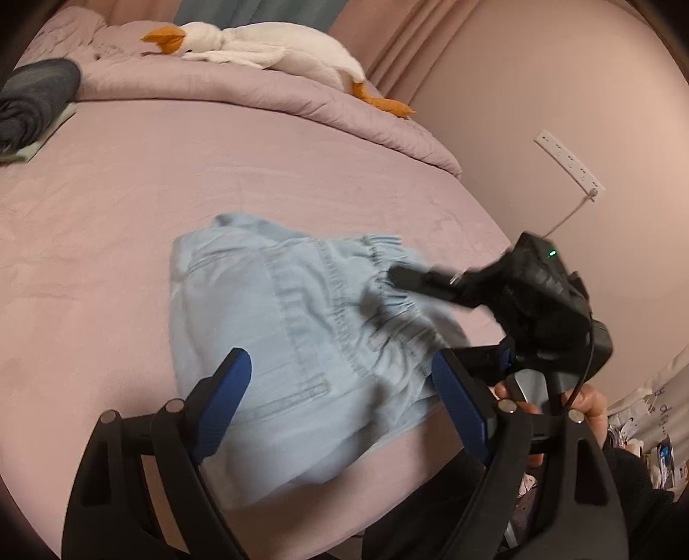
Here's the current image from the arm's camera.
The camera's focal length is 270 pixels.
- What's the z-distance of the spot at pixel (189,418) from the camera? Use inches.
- ~2.6 inches
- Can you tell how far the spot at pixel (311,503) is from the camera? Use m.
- ~0.139 meters
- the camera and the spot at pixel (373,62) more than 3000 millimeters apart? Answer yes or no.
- no
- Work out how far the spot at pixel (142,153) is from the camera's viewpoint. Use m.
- ~0.246 meters
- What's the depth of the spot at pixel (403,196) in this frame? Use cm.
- ~48.8 centimeters
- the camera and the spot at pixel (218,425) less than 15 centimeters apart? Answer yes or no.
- yes
